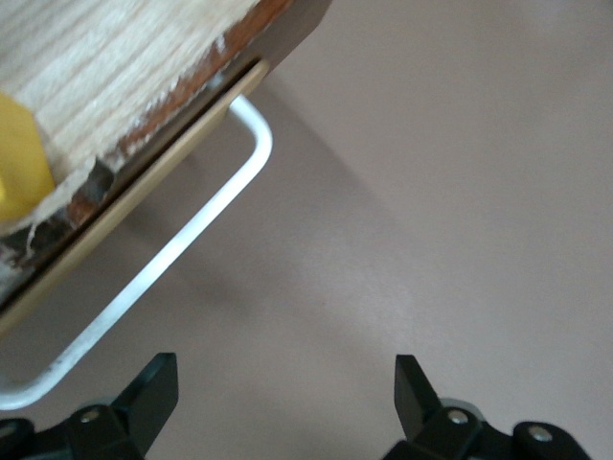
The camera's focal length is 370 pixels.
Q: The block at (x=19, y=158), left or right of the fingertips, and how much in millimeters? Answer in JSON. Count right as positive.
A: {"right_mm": -108}
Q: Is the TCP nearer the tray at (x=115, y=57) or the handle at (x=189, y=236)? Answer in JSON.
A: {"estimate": "handle"}
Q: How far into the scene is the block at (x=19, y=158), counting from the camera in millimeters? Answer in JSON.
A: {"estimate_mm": 150}
